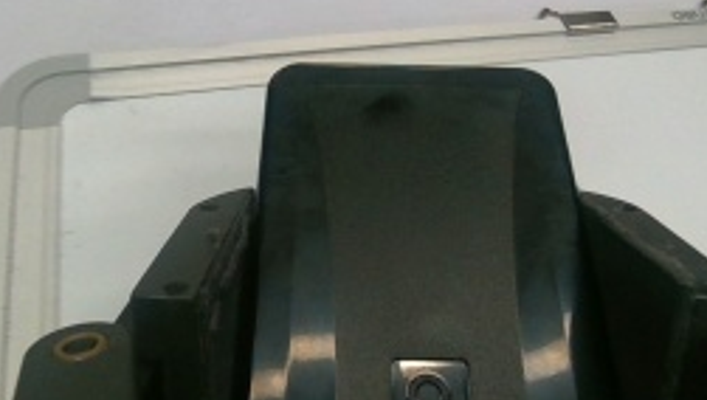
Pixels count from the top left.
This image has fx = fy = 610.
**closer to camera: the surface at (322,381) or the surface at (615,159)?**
surface at (322,381)

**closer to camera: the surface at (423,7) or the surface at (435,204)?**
surface at (435,204)

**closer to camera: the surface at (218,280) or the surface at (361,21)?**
surface at (218,280)

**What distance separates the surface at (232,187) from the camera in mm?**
162

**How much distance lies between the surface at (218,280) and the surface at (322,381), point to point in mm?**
18

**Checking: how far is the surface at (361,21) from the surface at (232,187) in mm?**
86

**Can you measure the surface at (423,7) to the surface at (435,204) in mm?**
150

